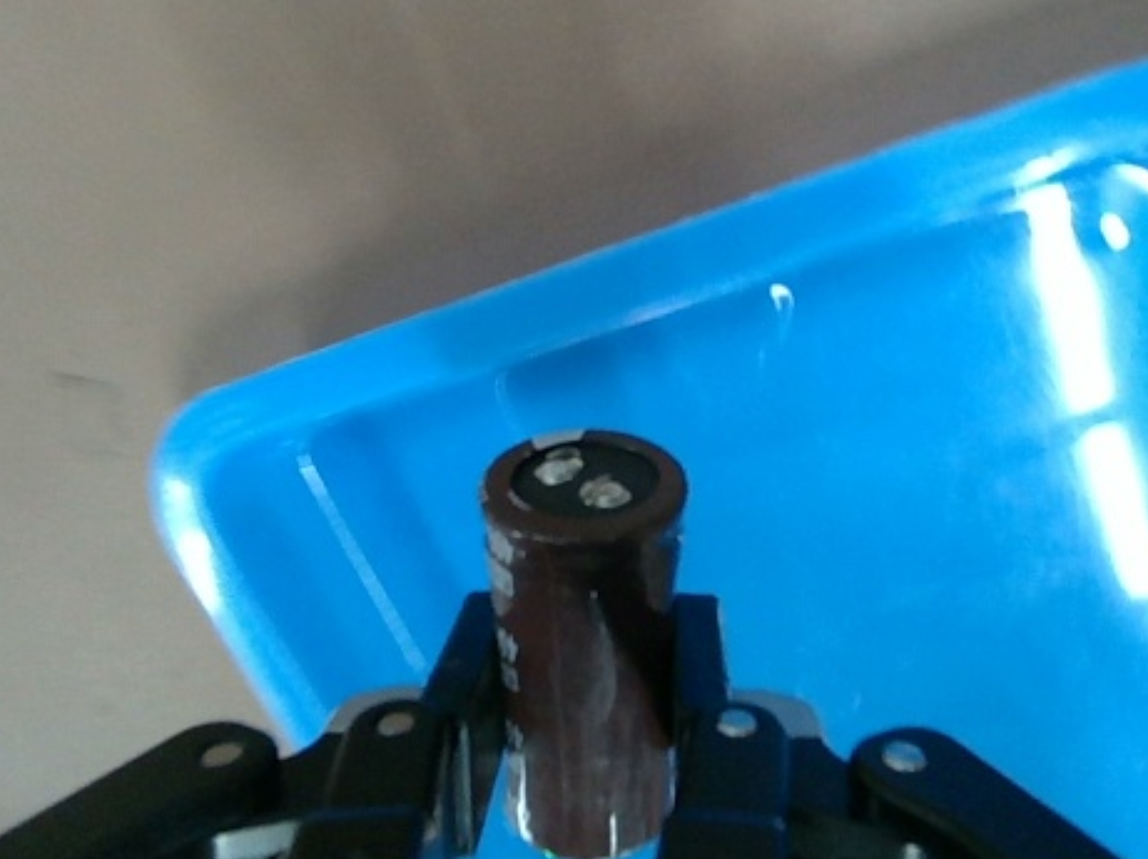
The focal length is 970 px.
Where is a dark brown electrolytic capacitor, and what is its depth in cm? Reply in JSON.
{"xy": [578, 506], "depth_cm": 12.8}
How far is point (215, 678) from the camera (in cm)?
29.1
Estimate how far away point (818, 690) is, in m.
0.248
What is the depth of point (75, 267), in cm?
24.5
